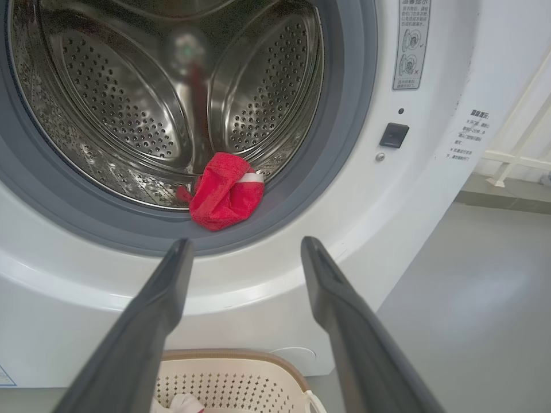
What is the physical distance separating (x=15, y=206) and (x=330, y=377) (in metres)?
0.538

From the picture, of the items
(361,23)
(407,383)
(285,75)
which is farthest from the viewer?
(285,75)

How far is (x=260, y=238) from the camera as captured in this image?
0.302 metres

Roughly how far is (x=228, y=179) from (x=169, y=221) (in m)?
0.082

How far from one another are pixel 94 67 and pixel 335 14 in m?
0.442

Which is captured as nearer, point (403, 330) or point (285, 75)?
point (285, 75)

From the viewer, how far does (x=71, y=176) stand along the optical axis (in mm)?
266

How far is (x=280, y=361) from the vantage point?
0.384 meters

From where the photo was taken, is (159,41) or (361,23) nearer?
(361,23)

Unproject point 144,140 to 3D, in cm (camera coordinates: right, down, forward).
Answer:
(-26.2, -13.2, 53.6)

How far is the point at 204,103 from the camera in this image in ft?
1.752

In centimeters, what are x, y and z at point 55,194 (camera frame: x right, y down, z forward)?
(-19.3, -1.0, 22.5)

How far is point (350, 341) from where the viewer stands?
67 millimetres

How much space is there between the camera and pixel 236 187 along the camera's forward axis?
0.307 m

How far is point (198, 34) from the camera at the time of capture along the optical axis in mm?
462

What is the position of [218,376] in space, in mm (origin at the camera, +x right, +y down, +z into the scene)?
(-80, 238, 389)

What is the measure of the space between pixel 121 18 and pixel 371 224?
481 mm

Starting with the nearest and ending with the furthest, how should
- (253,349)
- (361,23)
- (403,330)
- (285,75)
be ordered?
1. (361,23)
2. (253,349)
3. (285,75)
4. (403,330)

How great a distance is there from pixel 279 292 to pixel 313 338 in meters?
0.127

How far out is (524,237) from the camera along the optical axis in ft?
3.890

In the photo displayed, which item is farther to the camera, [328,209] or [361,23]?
[328,209]

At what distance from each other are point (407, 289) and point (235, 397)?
1.799 feet

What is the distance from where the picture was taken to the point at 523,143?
1.384 metres
